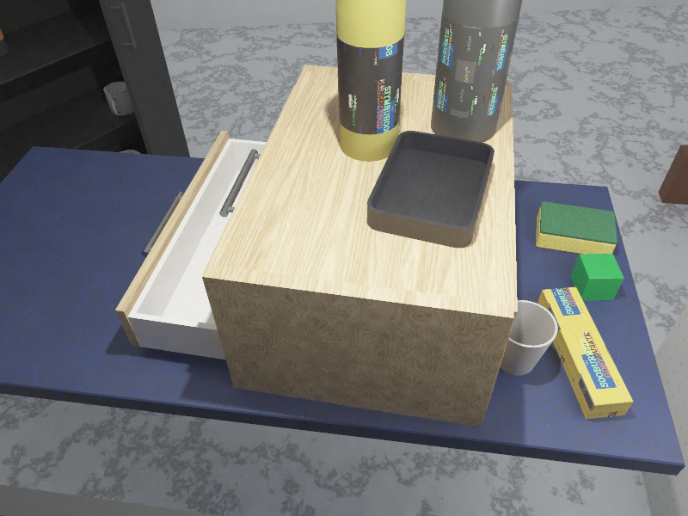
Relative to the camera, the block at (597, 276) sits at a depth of 0.81 m.
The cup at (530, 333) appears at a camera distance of 0.76 m.
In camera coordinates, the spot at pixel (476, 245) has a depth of 0.62 m.
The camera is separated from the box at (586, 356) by 0.73 m.
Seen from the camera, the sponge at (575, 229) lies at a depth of 0.89 m.
